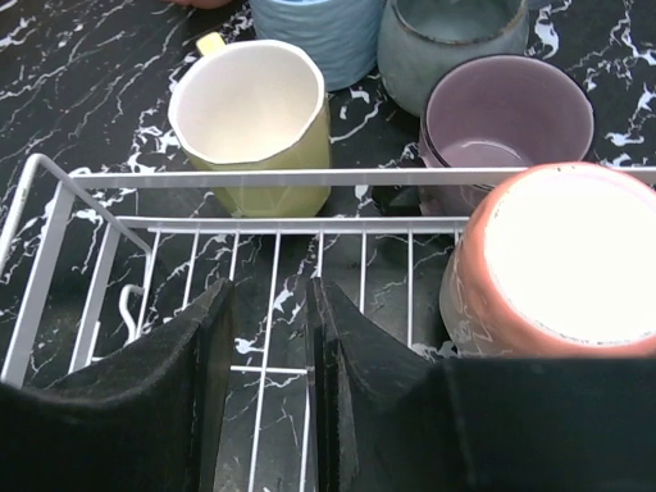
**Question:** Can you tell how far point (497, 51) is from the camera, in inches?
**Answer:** 11.7 inches

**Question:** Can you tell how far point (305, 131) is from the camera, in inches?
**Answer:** 9.7 inches

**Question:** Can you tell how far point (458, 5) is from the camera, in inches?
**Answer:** 12.9 inches

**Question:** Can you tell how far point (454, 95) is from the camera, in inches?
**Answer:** 11.7 inches

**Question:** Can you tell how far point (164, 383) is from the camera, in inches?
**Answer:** 3.0 inches

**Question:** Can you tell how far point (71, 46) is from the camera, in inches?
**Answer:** 17.3 inches

